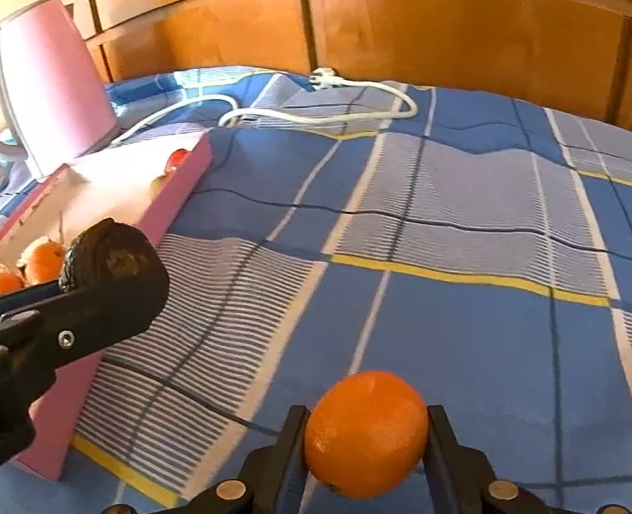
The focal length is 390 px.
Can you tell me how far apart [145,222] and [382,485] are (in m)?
0.211

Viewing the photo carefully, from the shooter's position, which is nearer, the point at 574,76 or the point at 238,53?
the point at 574,76

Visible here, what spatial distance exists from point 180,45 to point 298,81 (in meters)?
0.207

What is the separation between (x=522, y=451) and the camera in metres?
0.119

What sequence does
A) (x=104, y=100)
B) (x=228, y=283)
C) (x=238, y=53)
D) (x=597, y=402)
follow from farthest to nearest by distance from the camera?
1. (x=238, y=53)
2. (x=104, y=100)
3. (x=228, y=283)
4. (x=597, y=402)

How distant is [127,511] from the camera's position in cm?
6.3

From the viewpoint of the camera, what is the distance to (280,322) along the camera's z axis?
0.623 feet

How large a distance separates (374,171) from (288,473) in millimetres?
244

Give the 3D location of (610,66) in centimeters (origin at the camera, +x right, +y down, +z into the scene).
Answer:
(33.2, -24.5, 32.2)

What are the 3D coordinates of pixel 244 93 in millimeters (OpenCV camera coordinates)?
(-97, -212, 469)

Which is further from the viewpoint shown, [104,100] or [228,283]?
[104,100]

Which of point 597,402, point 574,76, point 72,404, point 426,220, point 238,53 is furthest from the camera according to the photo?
point 238,53

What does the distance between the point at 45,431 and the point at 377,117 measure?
13.21 inches

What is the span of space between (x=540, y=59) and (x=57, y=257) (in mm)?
503

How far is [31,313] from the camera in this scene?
0.251ft

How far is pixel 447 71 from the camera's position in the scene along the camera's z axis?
0.416m

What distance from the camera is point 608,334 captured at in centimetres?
15.3

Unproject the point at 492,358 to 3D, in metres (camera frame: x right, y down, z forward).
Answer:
(0.078, 0.044, 0.156)

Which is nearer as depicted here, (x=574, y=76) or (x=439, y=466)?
(x=439, y=466)

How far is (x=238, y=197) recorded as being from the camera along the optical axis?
286 millimetres

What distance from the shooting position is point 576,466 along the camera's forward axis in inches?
4.22

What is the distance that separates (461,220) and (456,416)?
136 millimetres

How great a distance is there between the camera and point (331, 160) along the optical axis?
0.308 m
